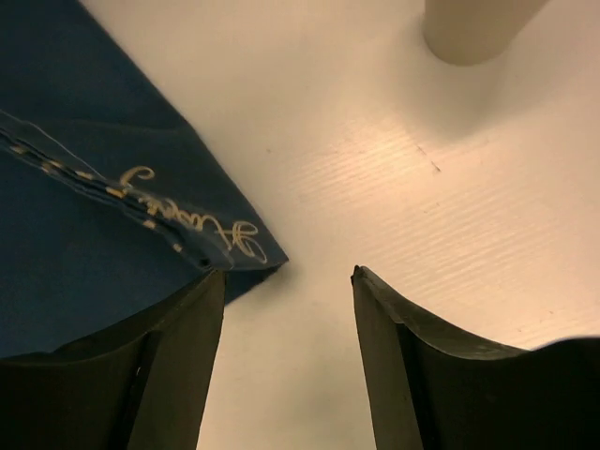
Input: how far to the navy-blue rectangular cloth placemat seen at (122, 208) from the fingertips
[meters]
Output: 0.211
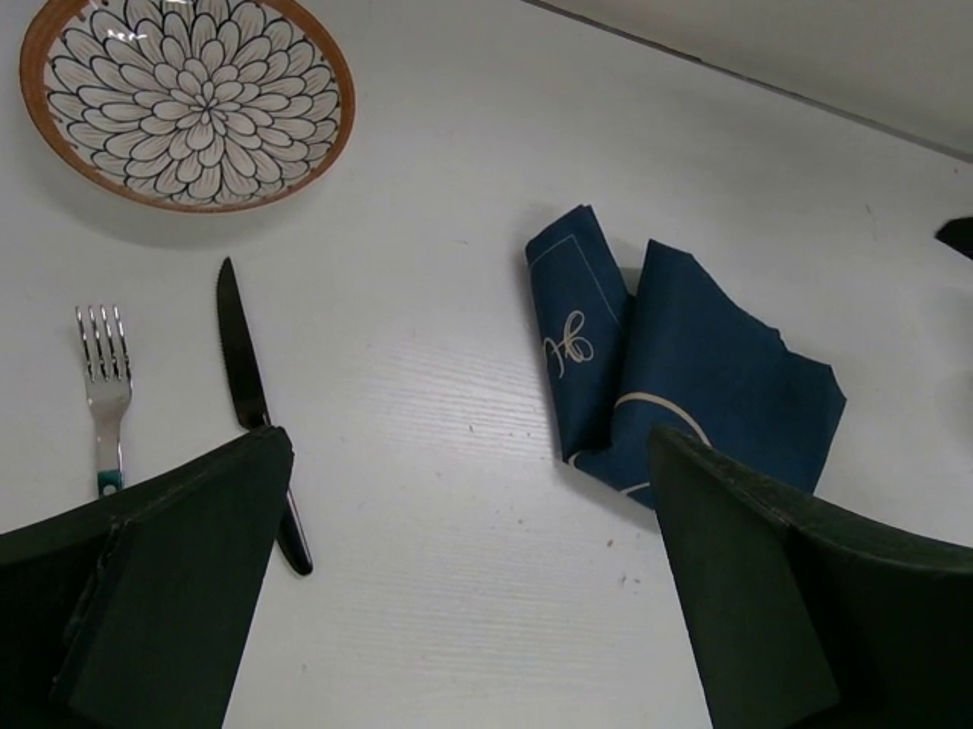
Input: how far to the fork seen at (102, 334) from the fingertips
[meters]
Output: 0.321
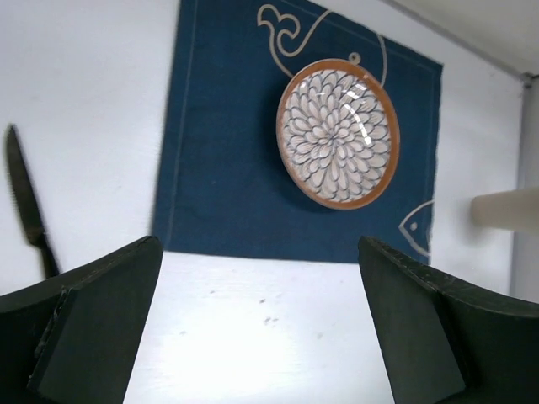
Input: how far to the navy-blue rectangular cloth placemat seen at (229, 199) from the fingertips
[meters]
Output: 0.267
